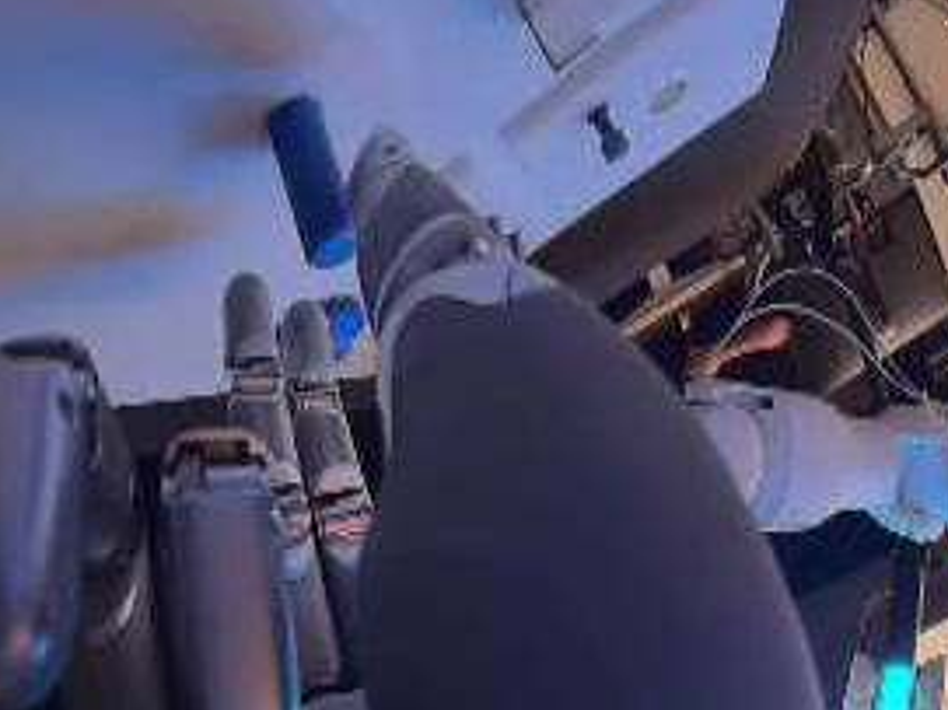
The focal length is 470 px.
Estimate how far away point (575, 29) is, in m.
0.13
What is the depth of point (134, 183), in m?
0.12
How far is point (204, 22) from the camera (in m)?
0.09
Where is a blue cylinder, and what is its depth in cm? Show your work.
Position in the image: (299, 138)
Endpoints: (288, 99), (337, 263)
Size in the image = √((337 − 288)² + (263 − 99)²) = 171 px
Real size ≈ 4.3 cm
Distance from the camera = focal length × real size / size in the image = 470 × 4.3 / 171 = 11.8 cm
